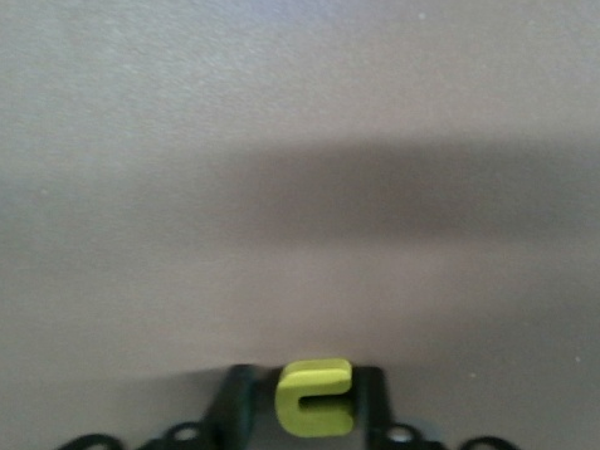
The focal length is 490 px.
Query: Work out how far the point at (x=247, y=299) is from the camera's viewpoint. (Unit: m) Number only.
Result: 0.153
Query: Say whether the point at (x=258, y=63) is located less than 0.3 metres from the camera that shot this. Yes or no?
Result: yes
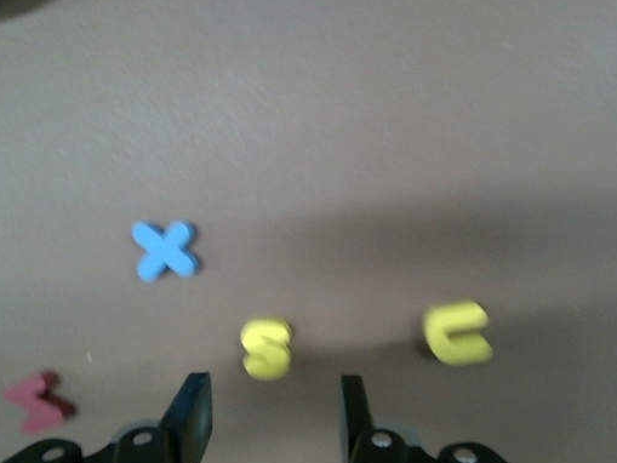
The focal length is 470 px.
Query: Work out how far the point at (x=61, y=421) is from the camera's viewpoint. (Unit: m) Number only.
Result: 0.210
Query: Say whether the point at (x=85, y=179) is located less than 0.48 metres from the camera that shot this. Yes or no?
Result: yes
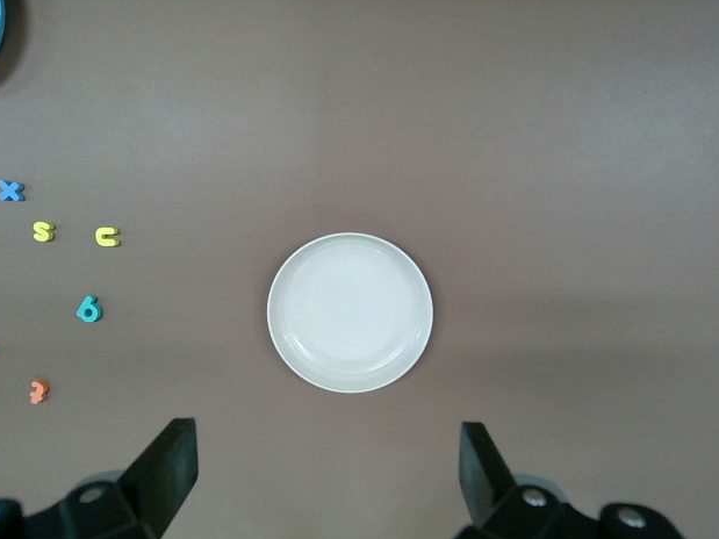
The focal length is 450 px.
Query: Work out how far the point at (x=408, y=169) is from the camera's viewpoint. (Unit: m) Number only.
Result: 0.531
Query: Say whether the point at (x=676, y=199) is located less than 0.2 metres from the camera that shot this. Yes or no?
Result: no
